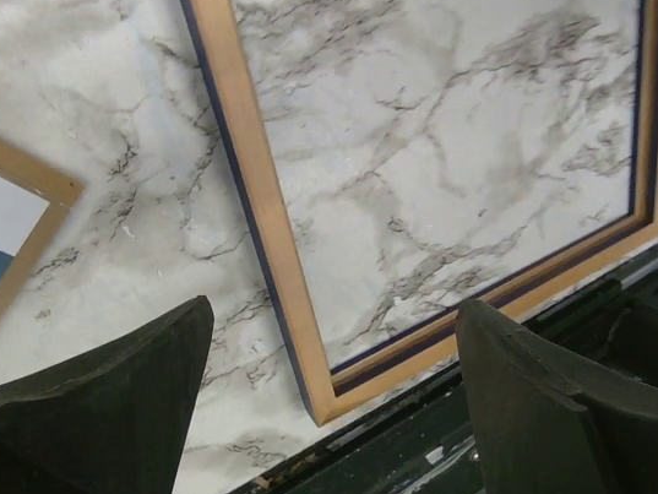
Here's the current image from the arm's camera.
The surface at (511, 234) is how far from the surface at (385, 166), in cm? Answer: 12.4 centimeters
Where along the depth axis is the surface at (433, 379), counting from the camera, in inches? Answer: 13.7 inches
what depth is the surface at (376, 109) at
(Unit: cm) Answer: 26.2 centimeters
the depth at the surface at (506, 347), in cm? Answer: 10.0 centimeters
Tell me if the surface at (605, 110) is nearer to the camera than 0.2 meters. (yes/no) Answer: no
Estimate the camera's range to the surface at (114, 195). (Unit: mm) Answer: 217 millimeters
